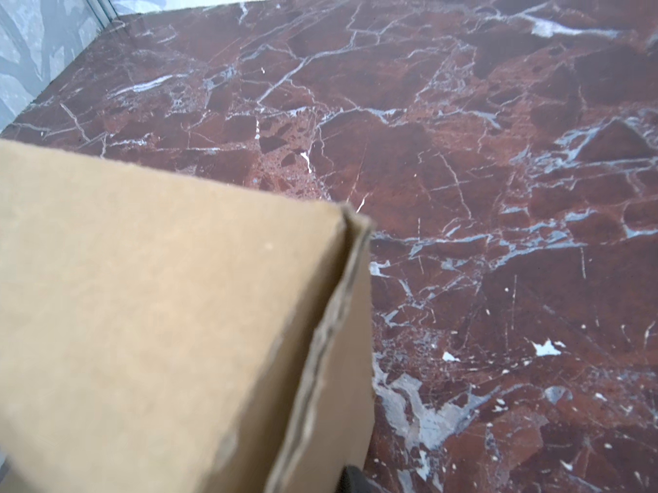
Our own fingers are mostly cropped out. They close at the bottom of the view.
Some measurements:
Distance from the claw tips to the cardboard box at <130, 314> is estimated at 6.6 centimetres.
